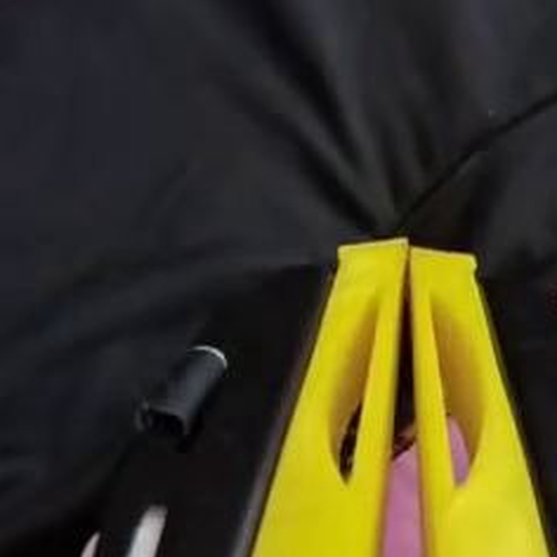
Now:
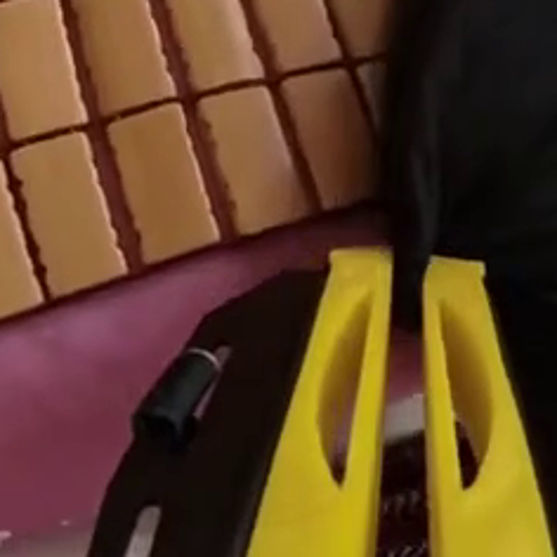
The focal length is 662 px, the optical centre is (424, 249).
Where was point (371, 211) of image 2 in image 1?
hidden
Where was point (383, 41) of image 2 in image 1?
hidden
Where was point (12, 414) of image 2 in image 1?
out of view
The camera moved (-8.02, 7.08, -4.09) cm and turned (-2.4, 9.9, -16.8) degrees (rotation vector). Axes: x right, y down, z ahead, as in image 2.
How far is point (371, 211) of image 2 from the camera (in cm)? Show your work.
In image 1: hidden, so can't triangulate
Depth ~ 22.0 cm
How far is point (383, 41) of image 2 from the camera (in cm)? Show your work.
In image 1: hidden, so can't triangulate
Depth ~ 22.4 cm
